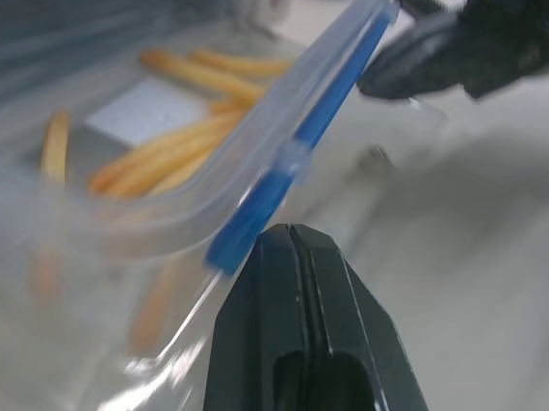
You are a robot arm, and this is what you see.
**Question:** Please report the distance between the lens and the surface at column 297, row 298. A rough figure will do.
**Answer:** about 64 millimeters

**Question:** Does the surface at column 373, row 216 lie farther from the camera than the surface at column 339, row 328?
**Answer:** yep

**Question:** What distance separates the surface at column 546, row 359 from the camera? A rough figure will do.
**Answer:** about 166 millimeters

